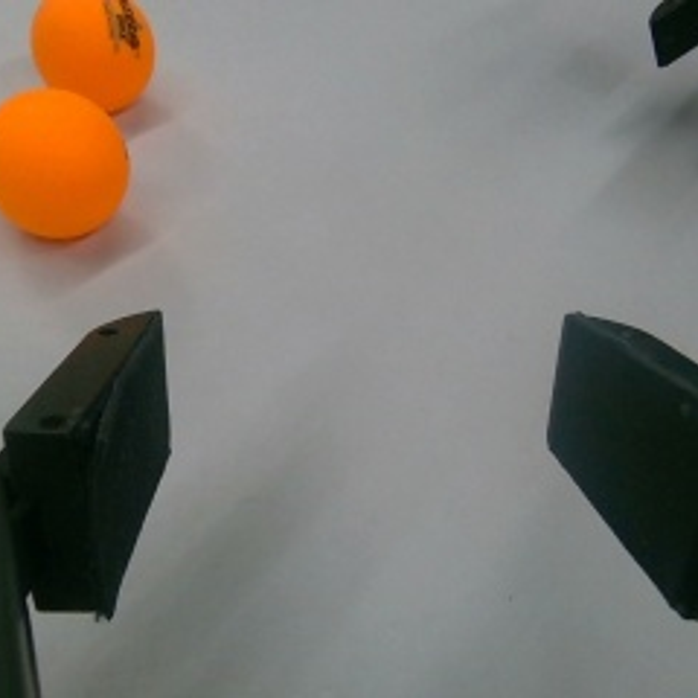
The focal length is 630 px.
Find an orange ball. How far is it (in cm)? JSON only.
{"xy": [53, 155], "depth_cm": 16.2}
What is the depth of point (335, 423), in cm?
16.7
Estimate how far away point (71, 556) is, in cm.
7.2
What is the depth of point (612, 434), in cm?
8.9
